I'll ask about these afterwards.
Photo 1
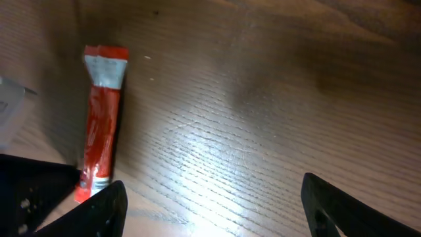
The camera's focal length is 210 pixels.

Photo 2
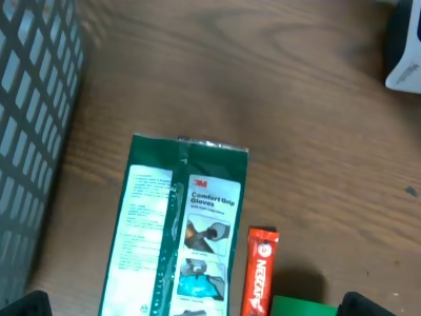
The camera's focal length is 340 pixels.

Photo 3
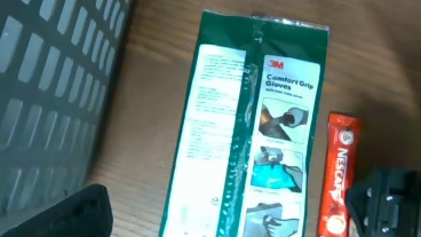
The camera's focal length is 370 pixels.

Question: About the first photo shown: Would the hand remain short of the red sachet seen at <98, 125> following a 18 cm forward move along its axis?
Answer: No.

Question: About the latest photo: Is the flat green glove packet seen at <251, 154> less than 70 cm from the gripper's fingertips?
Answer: Yes.

